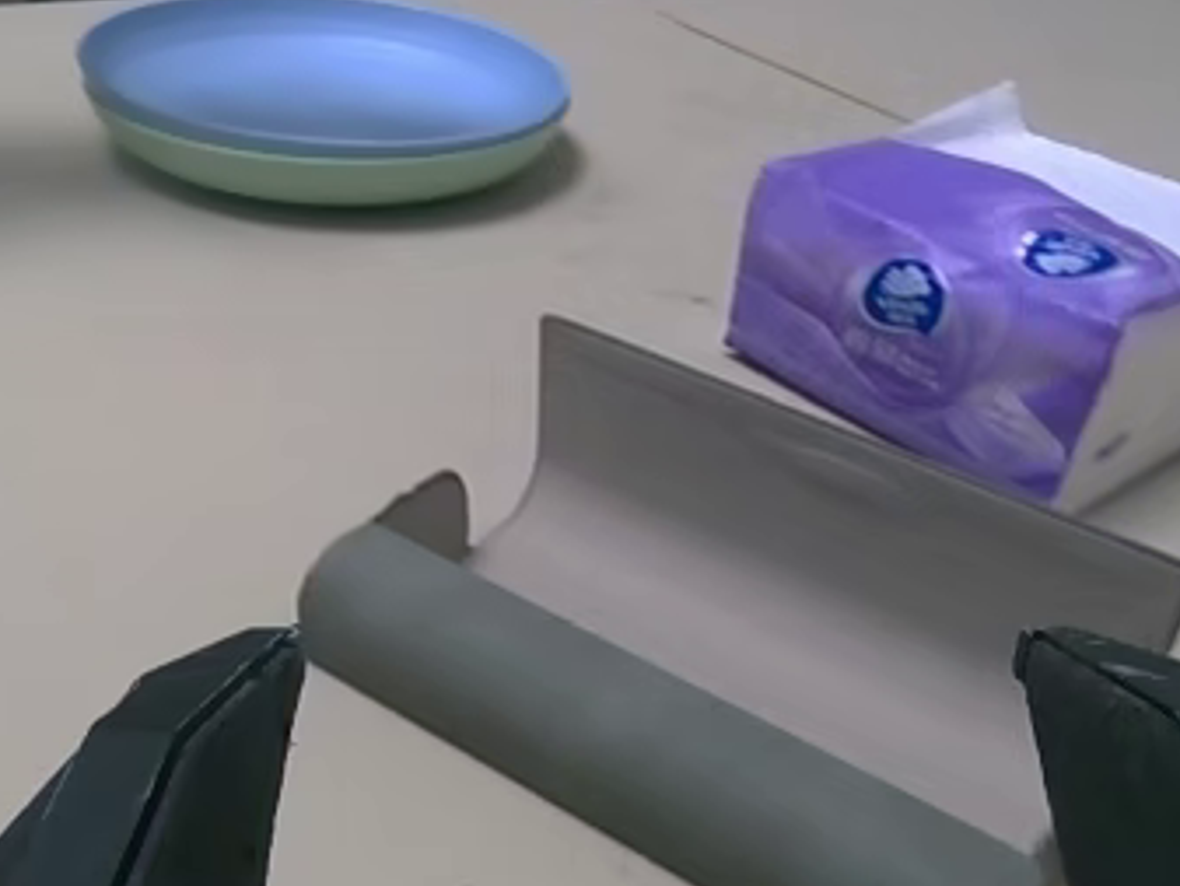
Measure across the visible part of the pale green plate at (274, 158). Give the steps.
Real size ≈ 14.6 cm
Opposite edges: (126, 153), (521, 168)
Size in the image = sqrt((521 - 126)^2 + (168 - 153)^2) = 395 px
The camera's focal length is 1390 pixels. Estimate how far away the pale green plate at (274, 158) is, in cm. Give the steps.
Distance from the camera = focal length * real size / size in the image = 1390 * 14.6 / 395 = 51.4 cm
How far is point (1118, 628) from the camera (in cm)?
26.8
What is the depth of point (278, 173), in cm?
47.6
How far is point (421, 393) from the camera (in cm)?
39.5
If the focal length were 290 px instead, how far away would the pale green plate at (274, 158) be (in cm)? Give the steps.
Distance from the camera = focal length * real size / size in the image = 290 * 14.6 / 395 = 10.7 cm
